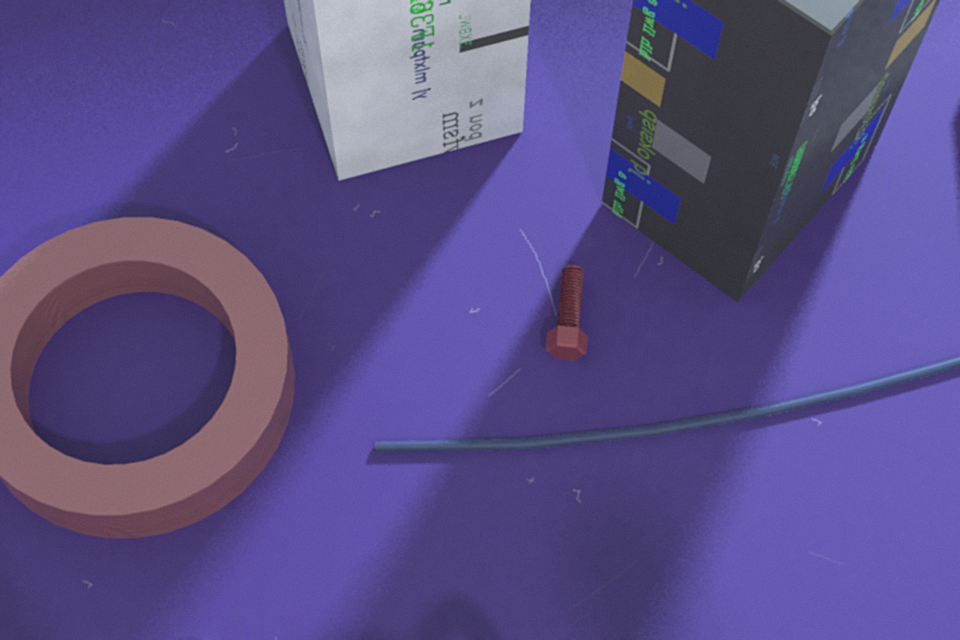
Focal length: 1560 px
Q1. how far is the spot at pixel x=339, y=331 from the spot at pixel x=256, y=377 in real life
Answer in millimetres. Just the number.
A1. 45

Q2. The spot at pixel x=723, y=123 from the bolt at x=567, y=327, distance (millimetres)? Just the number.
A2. 99

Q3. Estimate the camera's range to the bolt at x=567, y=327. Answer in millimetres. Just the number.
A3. 546

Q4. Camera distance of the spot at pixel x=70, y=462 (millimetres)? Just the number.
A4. 511

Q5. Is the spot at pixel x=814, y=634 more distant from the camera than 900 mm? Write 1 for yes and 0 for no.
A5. 0

